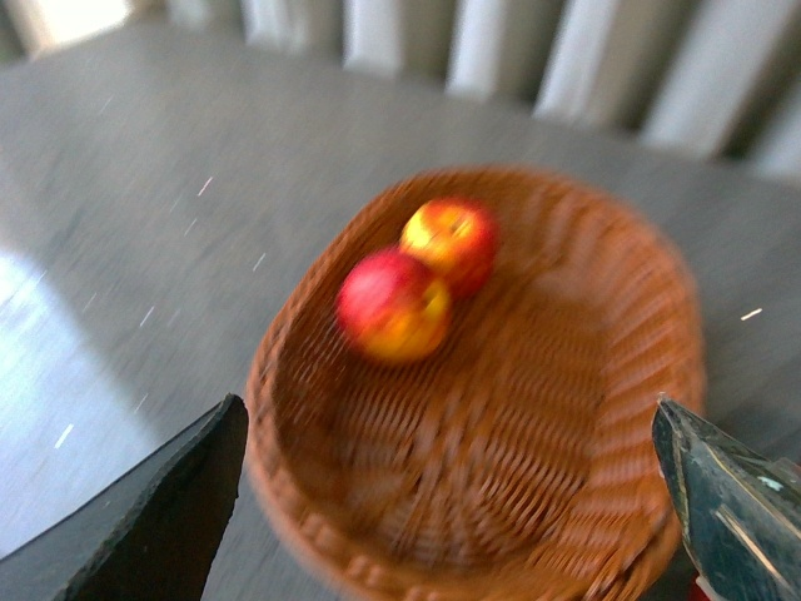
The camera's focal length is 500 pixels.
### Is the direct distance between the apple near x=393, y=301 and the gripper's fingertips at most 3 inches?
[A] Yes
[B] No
B

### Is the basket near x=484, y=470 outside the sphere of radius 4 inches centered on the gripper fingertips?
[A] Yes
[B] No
A

